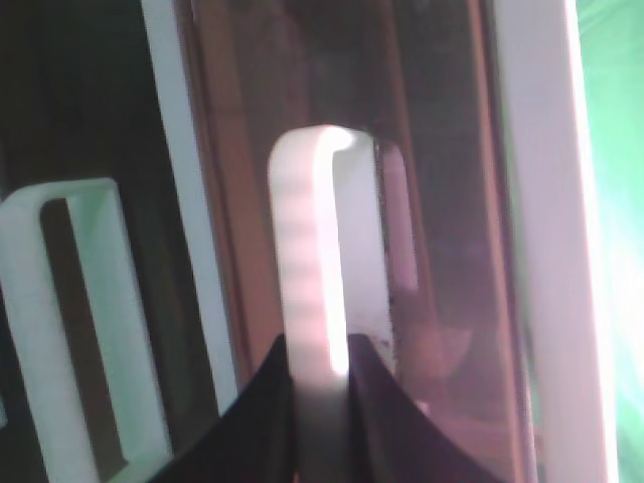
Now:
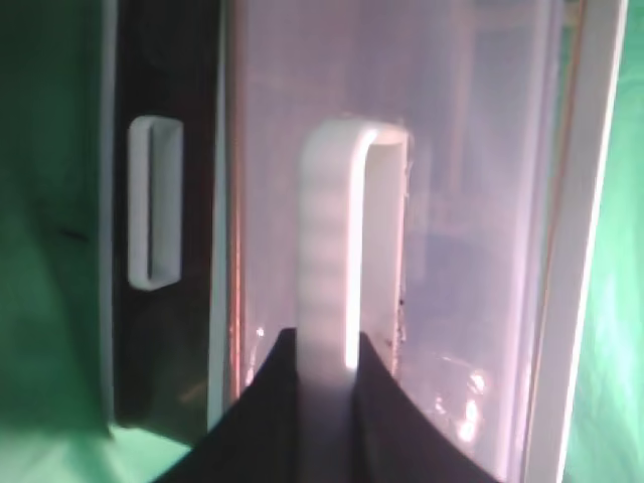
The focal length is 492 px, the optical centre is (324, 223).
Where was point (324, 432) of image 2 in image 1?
moved
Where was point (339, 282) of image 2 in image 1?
moved
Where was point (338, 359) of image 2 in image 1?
moved
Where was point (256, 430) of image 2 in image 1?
on the gripper
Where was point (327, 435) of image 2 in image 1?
moved
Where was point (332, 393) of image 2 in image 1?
moved
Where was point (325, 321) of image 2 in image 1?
moved
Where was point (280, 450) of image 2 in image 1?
on the gripper
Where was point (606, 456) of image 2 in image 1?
out of view
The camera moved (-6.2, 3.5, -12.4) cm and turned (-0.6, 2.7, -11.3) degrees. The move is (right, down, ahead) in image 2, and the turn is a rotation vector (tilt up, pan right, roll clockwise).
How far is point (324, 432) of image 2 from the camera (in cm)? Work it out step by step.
In image 1: it moved, so can't triangulate
Depth by eye ≈ 9.4 cm
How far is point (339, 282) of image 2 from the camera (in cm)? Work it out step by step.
In image 1: it moved, so can't triangulate
Depth by eye ≈ 9.1 cm
